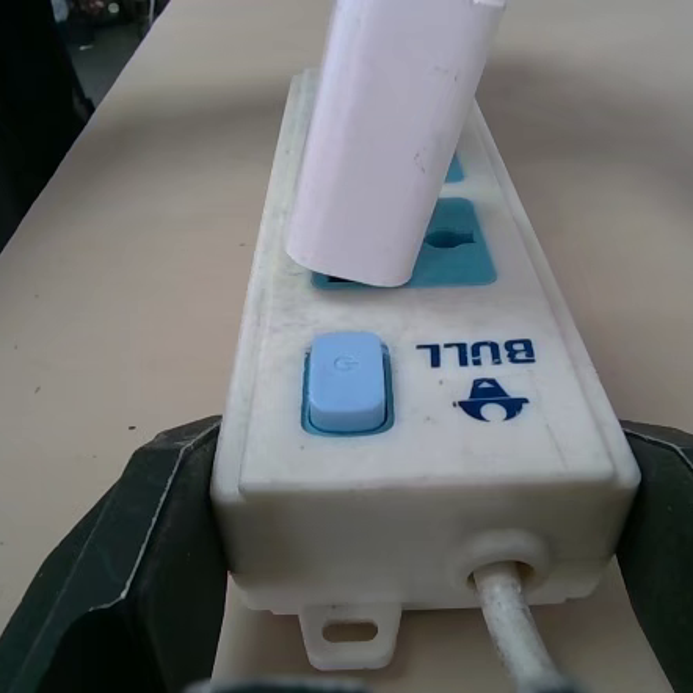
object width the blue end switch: 12 millimeters
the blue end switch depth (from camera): 86 millimeters
